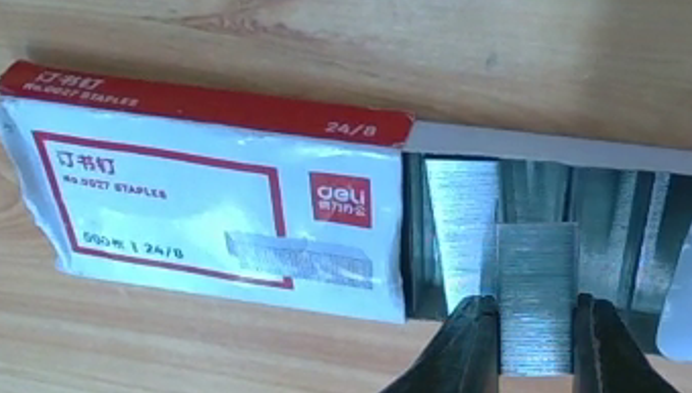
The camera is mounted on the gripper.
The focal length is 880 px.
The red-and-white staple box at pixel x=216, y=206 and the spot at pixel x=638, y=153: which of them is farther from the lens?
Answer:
the red-and-white staple box at pixel x=216, y=206
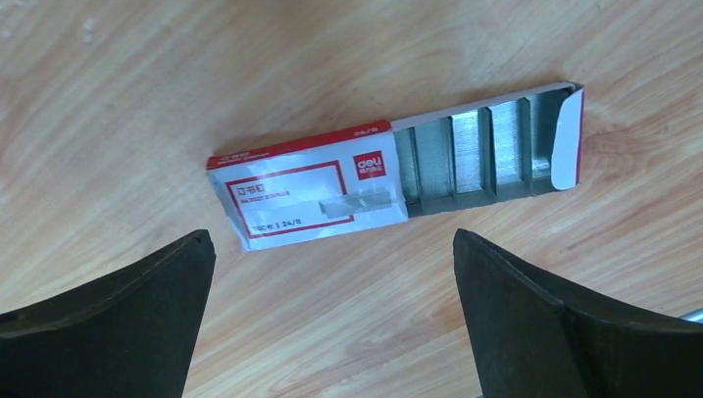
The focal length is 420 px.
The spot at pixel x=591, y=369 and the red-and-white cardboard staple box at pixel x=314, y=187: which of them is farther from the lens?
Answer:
the red-and-white cardboard staple box at pixel x=314, y=187
